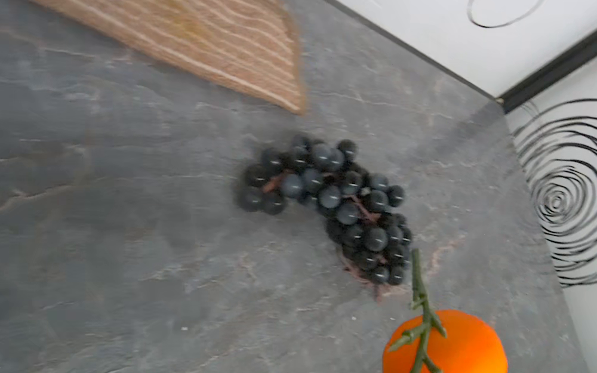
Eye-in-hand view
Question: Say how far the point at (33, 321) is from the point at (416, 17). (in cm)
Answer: 55.8 centimeters.

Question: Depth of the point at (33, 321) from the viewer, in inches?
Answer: 8.4 inches.

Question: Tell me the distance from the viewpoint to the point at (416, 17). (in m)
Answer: 0.587 meters.

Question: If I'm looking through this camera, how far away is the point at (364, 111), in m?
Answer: 0.453 meters.

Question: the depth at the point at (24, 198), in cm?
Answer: 23.8 centimeters.

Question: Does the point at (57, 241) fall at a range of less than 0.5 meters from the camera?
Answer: Yes.

